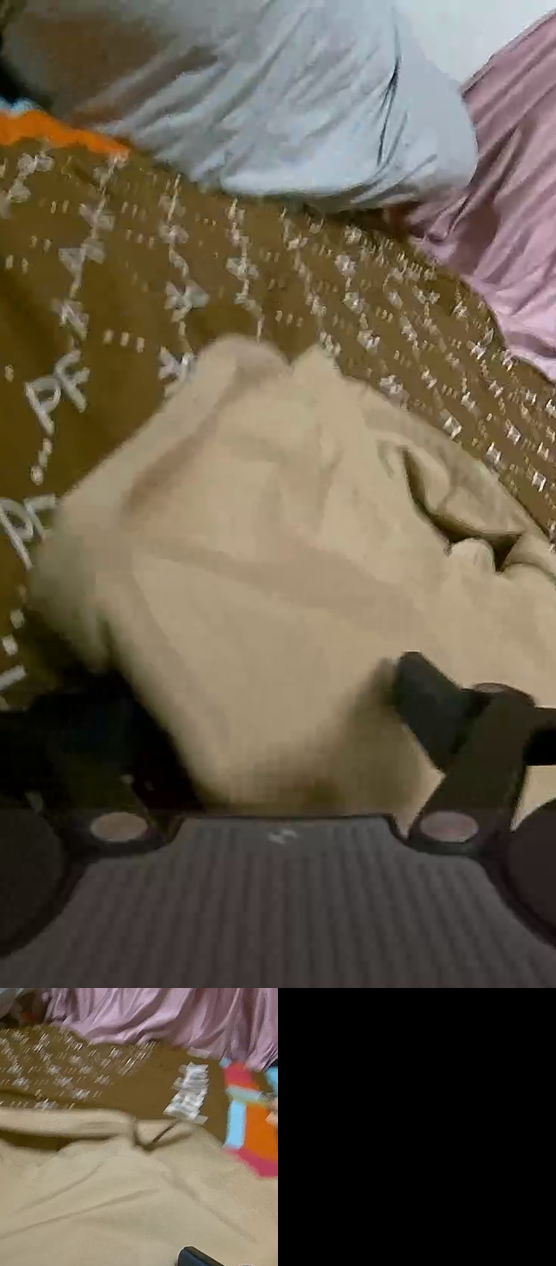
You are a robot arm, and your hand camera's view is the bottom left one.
Q1. What's the distance from my viewpoint to the brown patterned bedspread at 35,1067? Give it in inches. Digits only.
A1. 23.6

Q2. What's the distance from my viewpoint to the point at 128,1005? Give it in inches. Digits only.
A2. 39.8

Q3. What's the distance from my viewpoint to the point at 257,1025? Give it in inches. Digits only.
A3. 46.6

